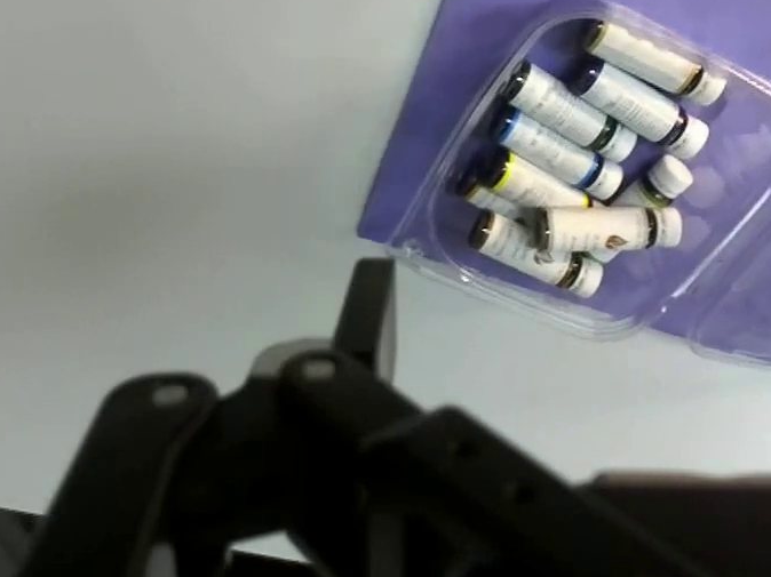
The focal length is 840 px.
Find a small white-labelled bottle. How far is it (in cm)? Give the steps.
Position in the image: (572, 272)
Edges: (474, 226), (599, 285)
Size in the image = √((599 - 474)² + (285 - 226)²) = 138 px
Real size ≈ 8.1 cm
Depth = focal length × real size / size in the image = 840 × 8.1 / 138 = 49.3 cm
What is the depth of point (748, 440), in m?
0.62
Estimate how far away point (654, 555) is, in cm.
7.4
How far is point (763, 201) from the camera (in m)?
0.49
